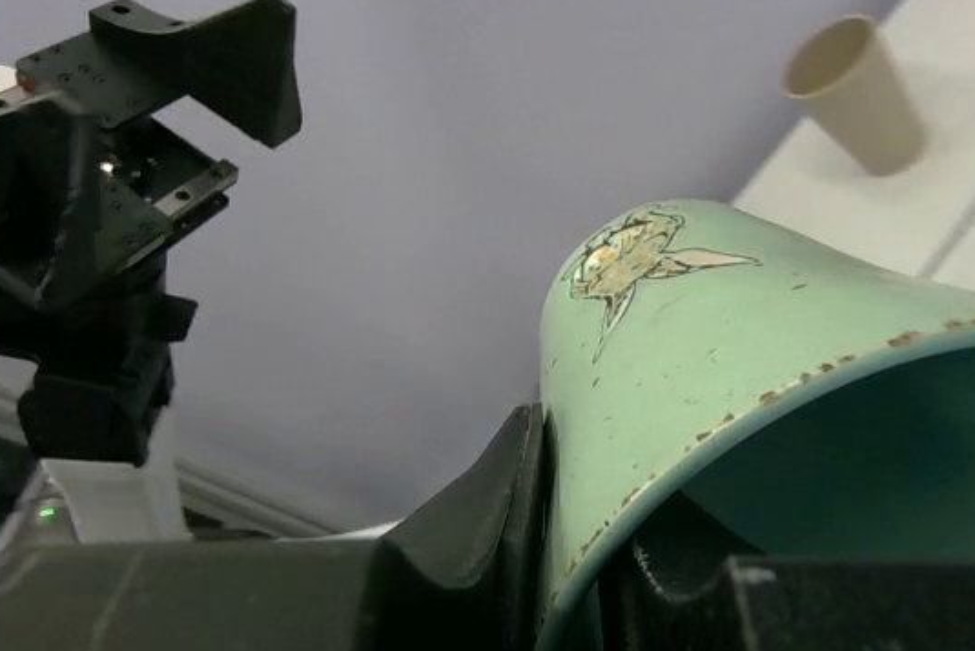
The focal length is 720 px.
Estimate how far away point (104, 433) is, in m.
0.386
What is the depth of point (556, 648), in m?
0.080
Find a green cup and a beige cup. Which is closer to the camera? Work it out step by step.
Green cup: at (844, 407), depth ≈ 16.1 cm
Beige cup: at (848, 106), depth ≈ 58.7 cm
Comparison: 16.1 < 58.7
Closer to the camera: green cup
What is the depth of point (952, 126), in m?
0.631
